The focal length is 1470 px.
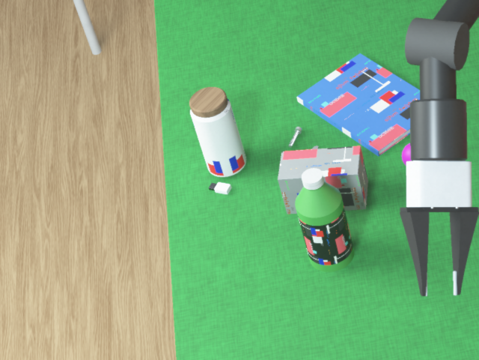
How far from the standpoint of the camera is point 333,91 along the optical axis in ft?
7.915

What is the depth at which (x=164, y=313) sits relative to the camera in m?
3.448

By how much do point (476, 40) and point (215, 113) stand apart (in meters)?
0.492

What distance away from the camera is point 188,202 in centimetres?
231.3

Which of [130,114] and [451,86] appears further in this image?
[130,114]

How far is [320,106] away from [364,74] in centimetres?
9.9

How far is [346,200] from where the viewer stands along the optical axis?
2210mm

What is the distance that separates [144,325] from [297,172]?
4.335ft

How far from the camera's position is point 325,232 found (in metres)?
2.087

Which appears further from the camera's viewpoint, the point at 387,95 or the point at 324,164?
the point at 387,95

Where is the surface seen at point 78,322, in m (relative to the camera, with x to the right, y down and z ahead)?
(-0.381, 0.338, 3.484)

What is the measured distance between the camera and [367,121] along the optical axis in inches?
92.28

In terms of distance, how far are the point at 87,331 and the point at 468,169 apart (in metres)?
1.819

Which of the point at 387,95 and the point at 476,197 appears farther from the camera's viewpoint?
the point at 387,95

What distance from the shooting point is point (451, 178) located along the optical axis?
1.785 m

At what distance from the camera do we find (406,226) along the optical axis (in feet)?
5.854

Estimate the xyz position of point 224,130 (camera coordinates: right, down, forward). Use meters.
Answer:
(-0.024, -0.077, 2.266)
